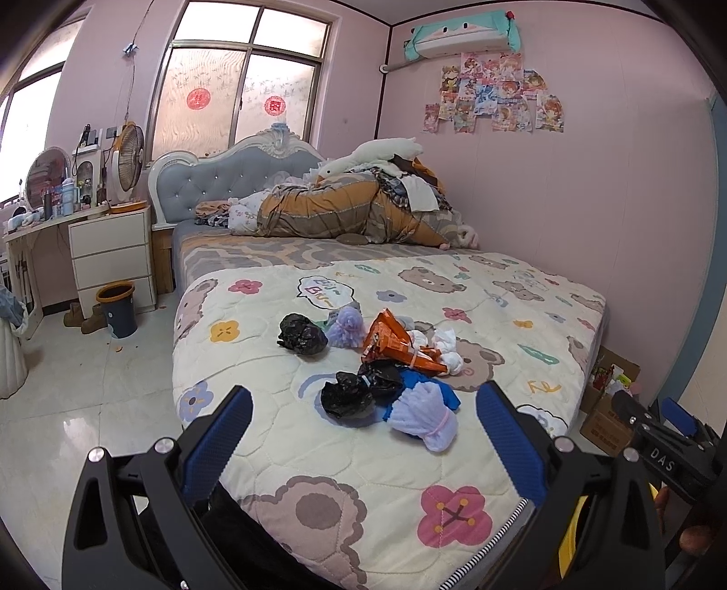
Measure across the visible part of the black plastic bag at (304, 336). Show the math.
Actual size ≈ 7.8 cm
Opposite edges: (280, 325), (326, 346)
Size in pixels = √((326 - 280)² + (346 - 325)²) = 51 px
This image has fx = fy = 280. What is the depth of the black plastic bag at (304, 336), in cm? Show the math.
Depth = focal length × actual size / size in pixels = 280 × 7.8 / 51 = 42.8 cm
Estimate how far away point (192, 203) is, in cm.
159.1
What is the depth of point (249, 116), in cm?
179.3
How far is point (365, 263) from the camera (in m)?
1.016
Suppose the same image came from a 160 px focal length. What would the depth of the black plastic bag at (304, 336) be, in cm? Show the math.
Depth = focal length × actual size / size in pixels = 160 × 7.8 / 51 = 24.5 cm
